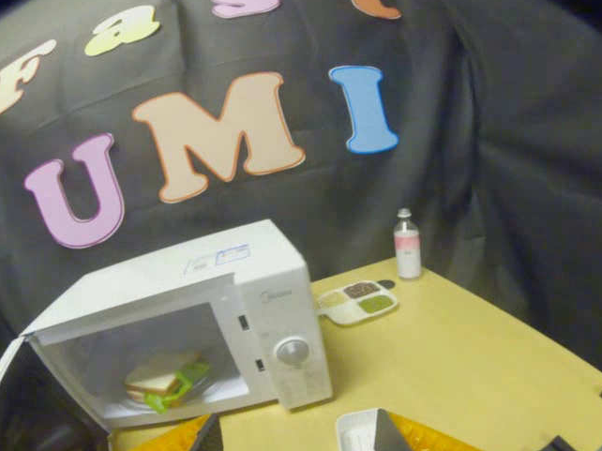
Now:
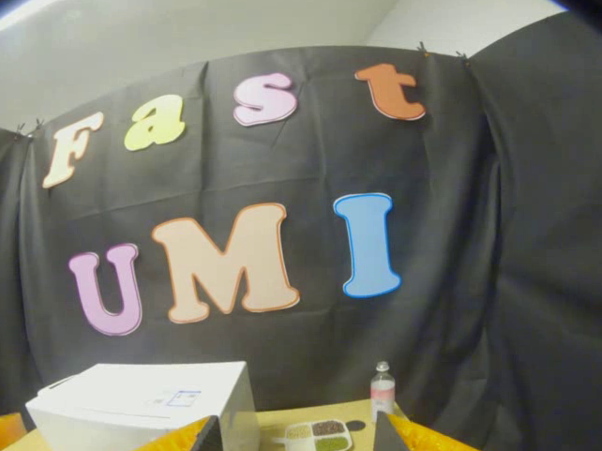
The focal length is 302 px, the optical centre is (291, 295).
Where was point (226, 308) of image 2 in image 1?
[227, 175]
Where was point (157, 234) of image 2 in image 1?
[138, 114]
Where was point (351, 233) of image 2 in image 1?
[348, 97]
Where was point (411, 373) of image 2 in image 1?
[421, 227]
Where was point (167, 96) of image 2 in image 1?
[134, 8]
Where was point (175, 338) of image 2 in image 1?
[168, 223]
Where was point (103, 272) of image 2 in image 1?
[70, 176]
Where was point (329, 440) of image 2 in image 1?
[371, 300]
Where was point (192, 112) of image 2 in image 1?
[165, 15]
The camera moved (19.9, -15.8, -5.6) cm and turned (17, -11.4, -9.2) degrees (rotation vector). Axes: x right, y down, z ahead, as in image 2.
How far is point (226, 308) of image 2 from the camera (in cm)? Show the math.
Same point in image 1: (227, 175)
Lens distortion: too large to triangulate
Estimated depth ~ 80.4 cm
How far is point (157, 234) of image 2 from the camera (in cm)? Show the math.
Same point in image 1: (138, 114)
Lens distortion: too large to triangulate
Estimated depth ~ 77.3 cm
